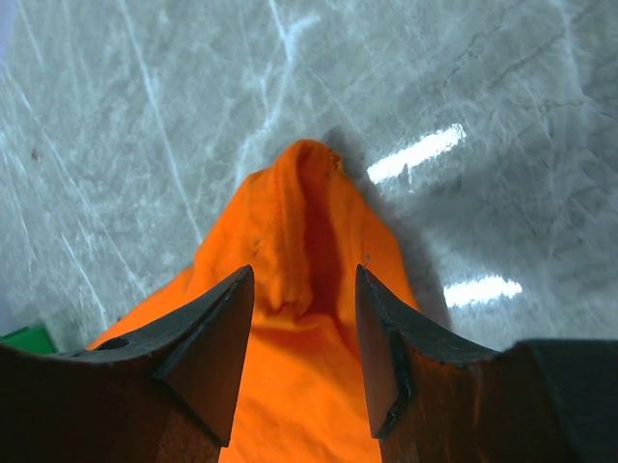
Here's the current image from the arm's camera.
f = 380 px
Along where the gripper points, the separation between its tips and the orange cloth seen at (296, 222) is 2.8 centimetres.
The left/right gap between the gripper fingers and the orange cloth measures 0.4 centimetres left.
